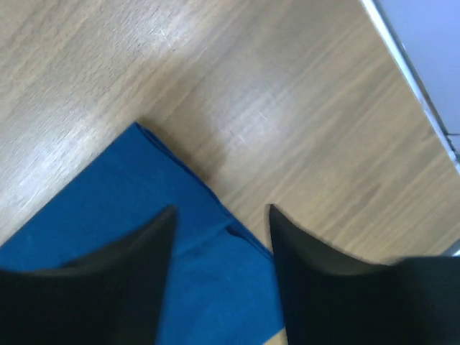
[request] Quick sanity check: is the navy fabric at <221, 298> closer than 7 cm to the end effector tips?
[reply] No
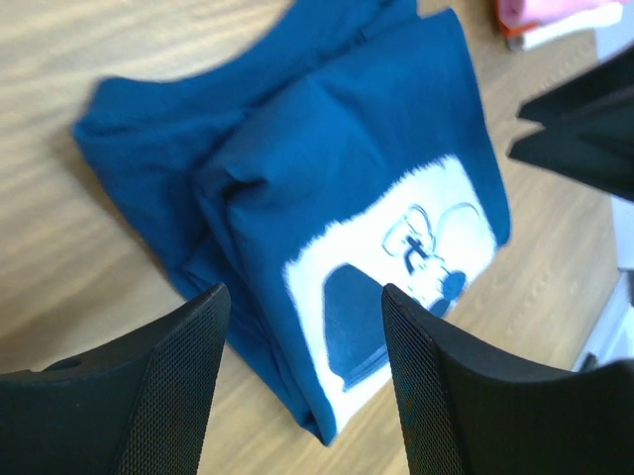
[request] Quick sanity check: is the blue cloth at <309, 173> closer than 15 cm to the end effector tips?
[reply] Yes
